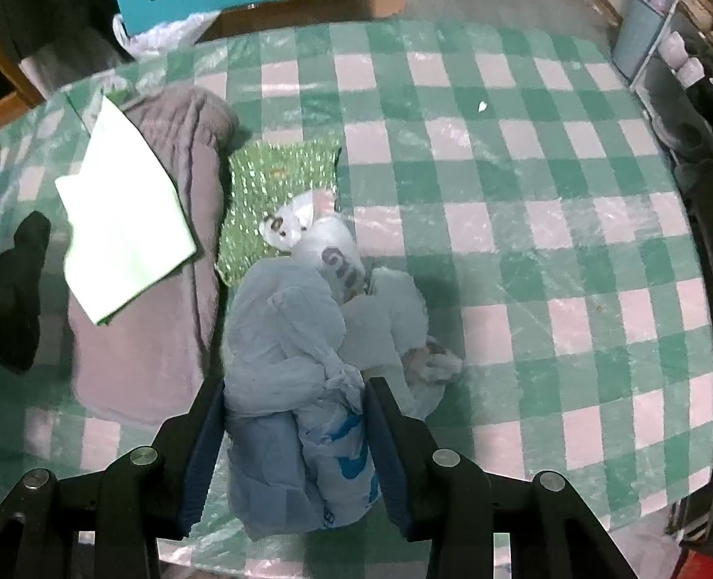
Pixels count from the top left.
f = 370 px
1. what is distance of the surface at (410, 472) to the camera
Its depth is about 74 millimetres.
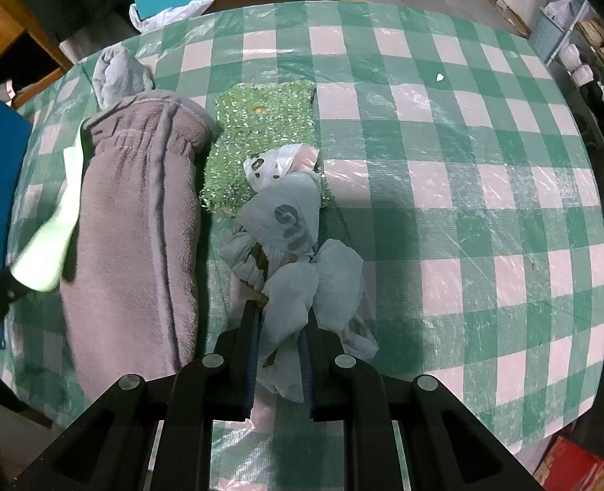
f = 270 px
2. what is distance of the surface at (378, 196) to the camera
Its depth is about 171 millimetres.
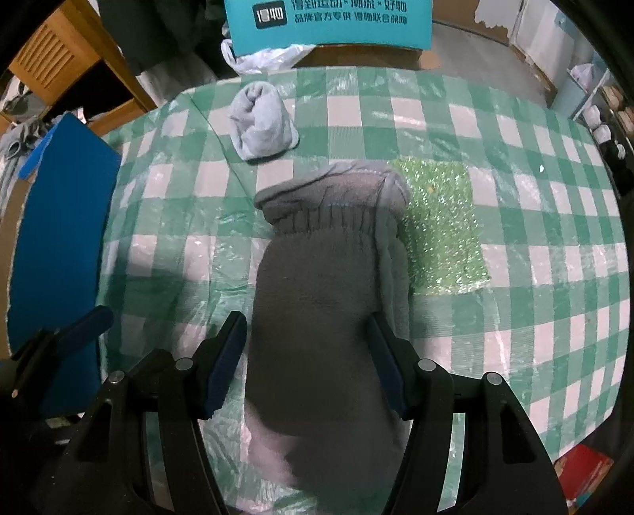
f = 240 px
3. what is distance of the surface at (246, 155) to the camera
Its depth is about 173 millimetres.
